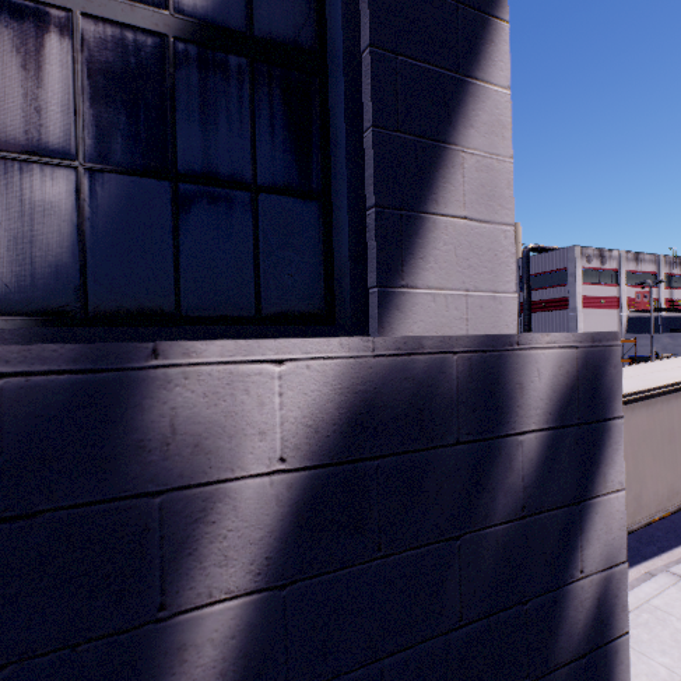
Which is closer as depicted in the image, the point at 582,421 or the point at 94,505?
the point at 94,505

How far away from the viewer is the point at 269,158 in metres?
1.19

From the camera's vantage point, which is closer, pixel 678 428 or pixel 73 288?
pixel 73 288

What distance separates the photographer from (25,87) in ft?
3.17

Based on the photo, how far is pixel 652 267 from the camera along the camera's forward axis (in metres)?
55.5

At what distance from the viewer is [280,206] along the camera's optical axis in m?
1.20

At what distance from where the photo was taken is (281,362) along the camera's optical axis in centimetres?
84

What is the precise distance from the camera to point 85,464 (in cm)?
70

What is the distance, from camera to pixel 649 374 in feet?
37.4

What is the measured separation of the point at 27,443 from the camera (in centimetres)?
67

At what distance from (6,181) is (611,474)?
1.66 metres

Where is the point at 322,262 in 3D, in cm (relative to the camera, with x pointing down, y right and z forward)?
(-22, -5, 125)

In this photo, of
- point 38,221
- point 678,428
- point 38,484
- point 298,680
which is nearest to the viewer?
point 38,484

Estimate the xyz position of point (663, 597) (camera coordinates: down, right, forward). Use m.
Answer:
(4.72, 5.93, 8.00)

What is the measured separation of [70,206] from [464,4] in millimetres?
1216

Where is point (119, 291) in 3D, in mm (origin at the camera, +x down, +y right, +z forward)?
(-111, -501, 1032)

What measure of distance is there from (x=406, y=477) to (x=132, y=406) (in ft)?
1.84

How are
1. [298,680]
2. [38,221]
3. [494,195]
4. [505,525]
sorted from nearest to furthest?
1. [298,680]
2. [38,221]
3. [505,525]
4. [494,195]

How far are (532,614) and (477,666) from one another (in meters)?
0.19

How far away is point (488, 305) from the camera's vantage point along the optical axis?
1.33 metres

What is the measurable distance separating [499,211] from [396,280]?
439mm

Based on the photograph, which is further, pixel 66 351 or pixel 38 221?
pixel 38 221

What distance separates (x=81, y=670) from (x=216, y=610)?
0.21 m
